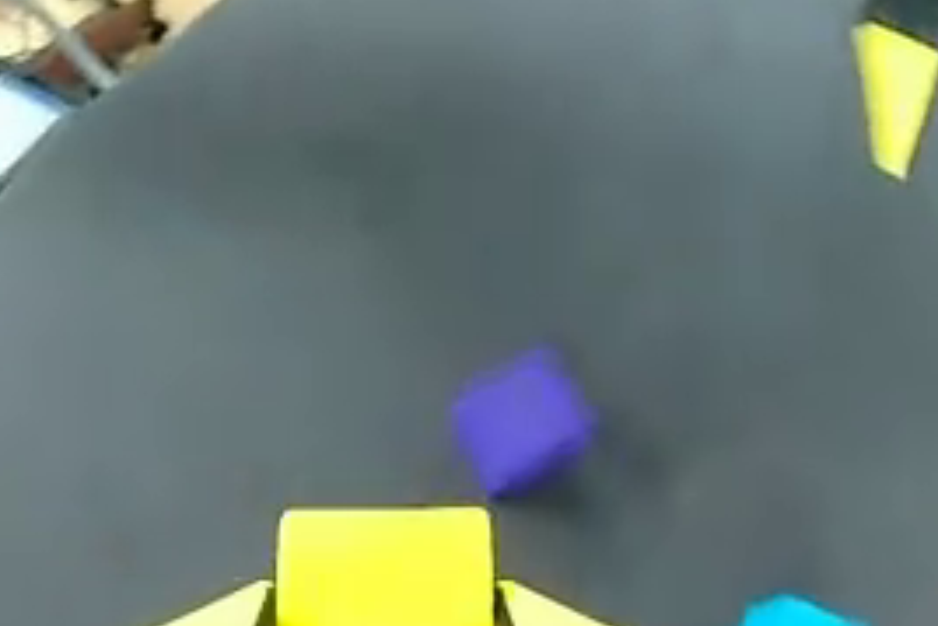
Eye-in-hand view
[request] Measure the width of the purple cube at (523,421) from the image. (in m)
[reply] Close to 0.037 metres.
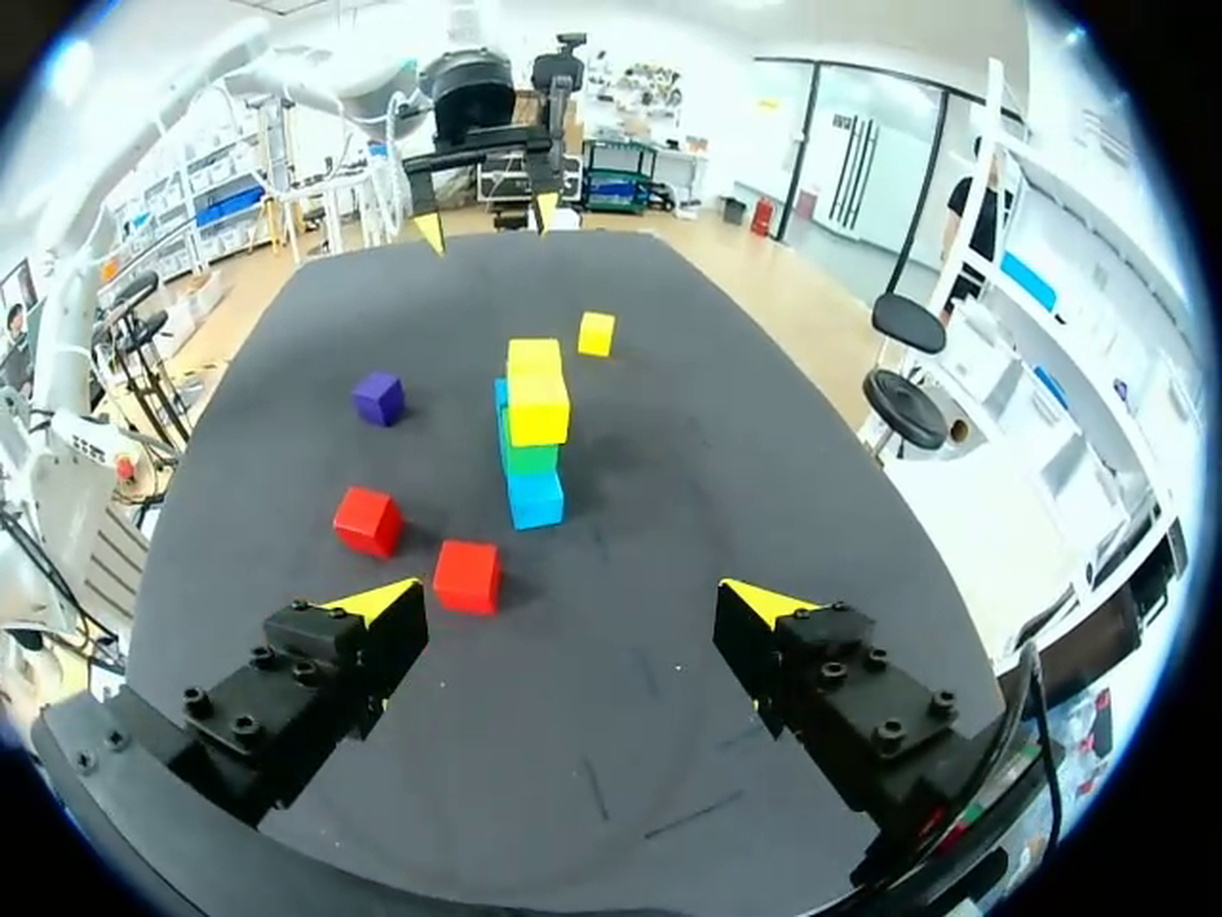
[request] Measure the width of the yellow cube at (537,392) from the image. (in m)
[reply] Close to 0.031 metres.
